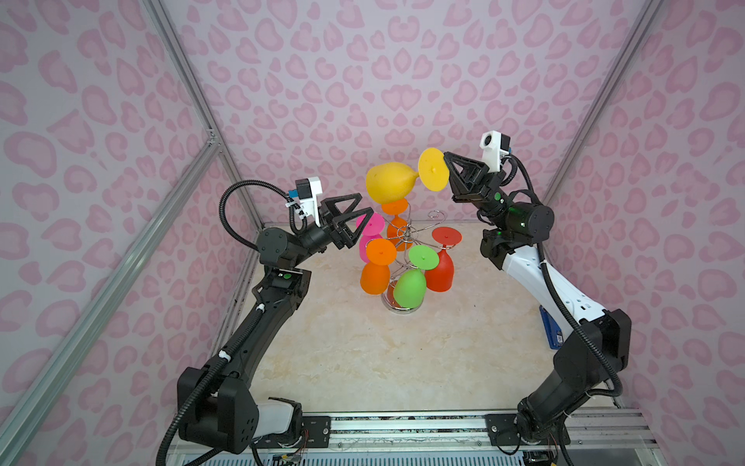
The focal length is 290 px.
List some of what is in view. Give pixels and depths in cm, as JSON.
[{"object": "chrome wire wine glass rack", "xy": [405, 236], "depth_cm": 76.0}]
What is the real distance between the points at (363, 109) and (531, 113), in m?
0.53
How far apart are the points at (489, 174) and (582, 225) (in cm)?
68.6
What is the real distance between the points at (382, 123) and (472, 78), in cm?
29.3
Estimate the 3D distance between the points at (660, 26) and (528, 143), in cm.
38.4
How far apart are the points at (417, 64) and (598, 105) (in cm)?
55.5
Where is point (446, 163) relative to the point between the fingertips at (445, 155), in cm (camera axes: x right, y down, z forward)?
0.2, 1.4, 0.2
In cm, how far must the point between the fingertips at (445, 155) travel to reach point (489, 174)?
9.1
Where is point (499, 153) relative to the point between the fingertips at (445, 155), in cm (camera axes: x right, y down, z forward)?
10.7, -1.2, 2.5
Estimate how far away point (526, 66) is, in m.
0.82
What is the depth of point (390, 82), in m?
0.85
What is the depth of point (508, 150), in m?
0.56
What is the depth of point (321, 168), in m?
1.06
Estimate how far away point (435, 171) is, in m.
0.51
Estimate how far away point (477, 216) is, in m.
0.57
